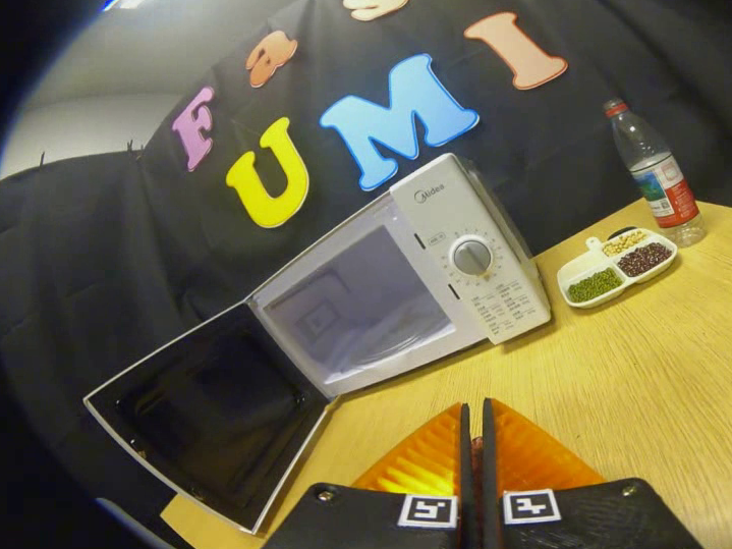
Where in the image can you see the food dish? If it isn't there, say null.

(616, 268)

